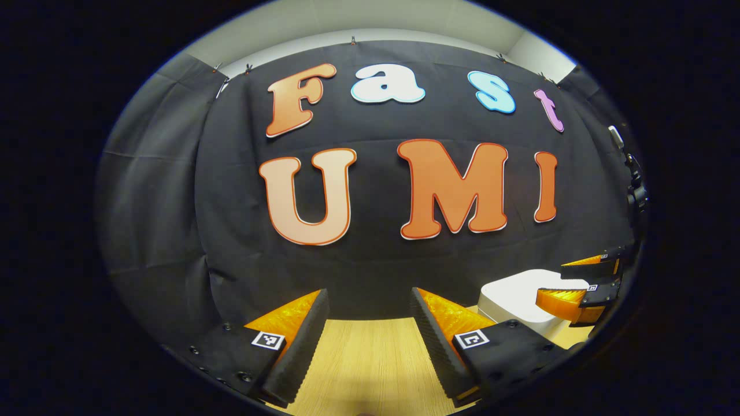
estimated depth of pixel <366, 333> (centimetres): 50.3
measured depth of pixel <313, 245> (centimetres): 51.2
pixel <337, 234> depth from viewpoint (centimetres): 50.4
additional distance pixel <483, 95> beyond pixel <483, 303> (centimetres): 18.0
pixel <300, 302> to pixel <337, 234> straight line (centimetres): 39.3
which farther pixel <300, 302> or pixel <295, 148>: pixel <295, 148>
